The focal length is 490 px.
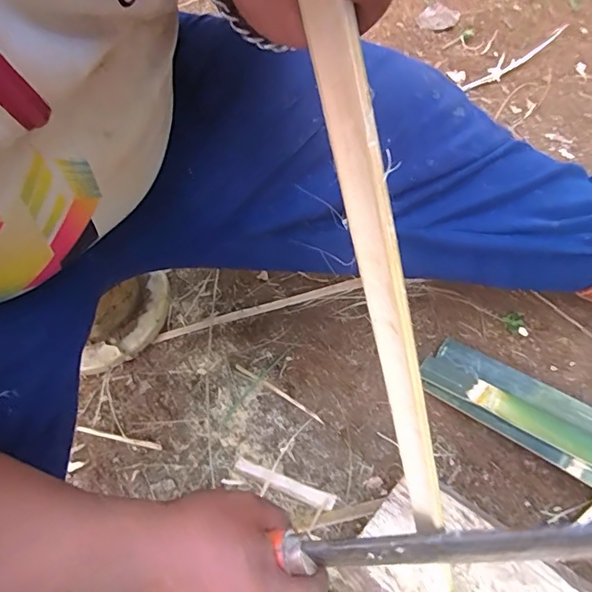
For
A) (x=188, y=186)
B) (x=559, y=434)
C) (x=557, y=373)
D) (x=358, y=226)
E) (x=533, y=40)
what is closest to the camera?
(x=358, y=226)

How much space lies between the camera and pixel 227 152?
41.4 centimetres

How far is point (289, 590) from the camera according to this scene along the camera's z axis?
0.310 meters

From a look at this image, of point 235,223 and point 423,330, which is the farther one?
point 423,330

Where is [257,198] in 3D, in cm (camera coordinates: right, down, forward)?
(-3.4, -8.5, 42.3)

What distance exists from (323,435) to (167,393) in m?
0.201

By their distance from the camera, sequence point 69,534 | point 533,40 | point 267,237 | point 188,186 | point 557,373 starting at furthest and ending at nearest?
point 533,40 → point 557,373 → point 267,237 → point 188,186 → point 69,534

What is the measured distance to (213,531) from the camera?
1.021 ft

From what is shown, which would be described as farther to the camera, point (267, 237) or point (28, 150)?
point (267, 237)

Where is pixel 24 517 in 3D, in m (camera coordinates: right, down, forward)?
(-0.152, 0.124, 0.273)

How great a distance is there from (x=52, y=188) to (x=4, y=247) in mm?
41

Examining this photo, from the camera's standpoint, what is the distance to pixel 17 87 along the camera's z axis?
182mm

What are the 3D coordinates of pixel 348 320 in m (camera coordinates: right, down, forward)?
(0.068, 0.032, 0.633)

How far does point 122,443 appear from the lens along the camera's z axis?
1.894 feet

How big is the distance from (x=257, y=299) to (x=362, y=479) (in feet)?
0.864

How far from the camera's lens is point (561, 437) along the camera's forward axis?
0.504 m

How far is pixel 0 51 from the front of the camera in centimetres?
17.1

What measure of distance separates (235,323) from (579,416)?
1.343ft

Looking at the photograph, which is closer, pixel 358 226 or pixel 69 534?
pixel 358 226

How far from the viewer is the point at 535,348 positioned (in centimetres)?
60.1

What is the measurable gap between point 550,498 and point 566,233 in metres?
0.281

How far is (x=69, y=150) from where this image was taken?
10.26 inches

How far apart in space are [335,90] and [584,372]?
54.6 centimetres
